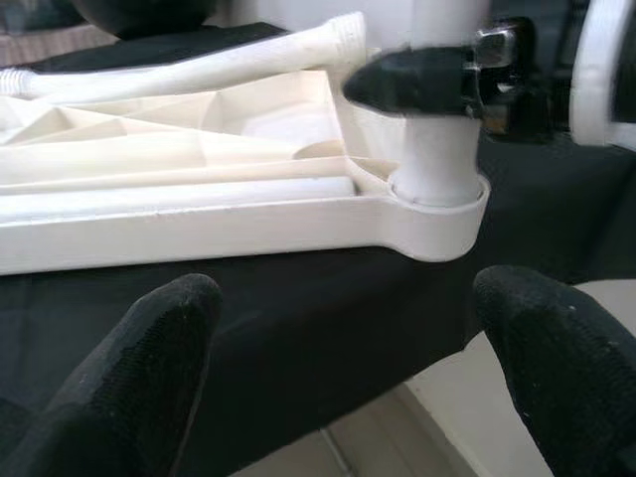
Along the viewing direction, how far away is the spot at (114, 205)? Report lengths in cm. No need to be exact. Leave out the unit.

25

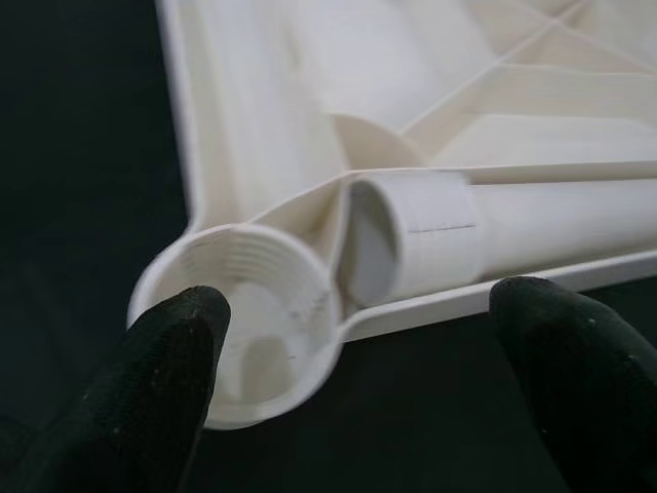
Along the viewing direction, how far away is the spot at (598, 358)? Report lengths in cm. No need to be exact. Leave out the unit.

7

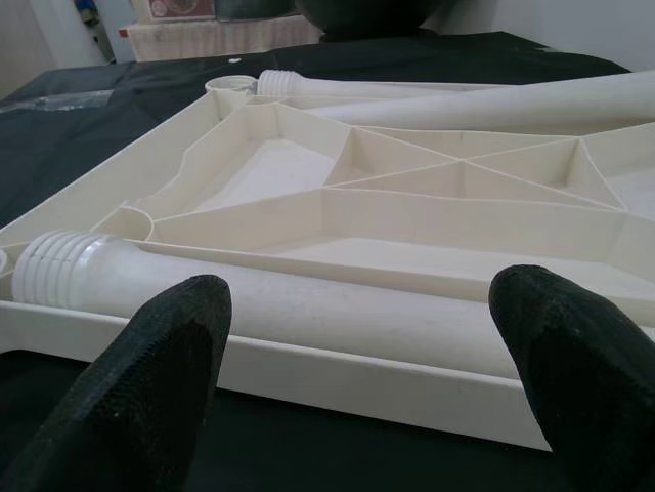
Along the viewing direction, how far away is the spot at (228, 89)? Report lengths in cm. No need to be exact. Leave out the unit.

36

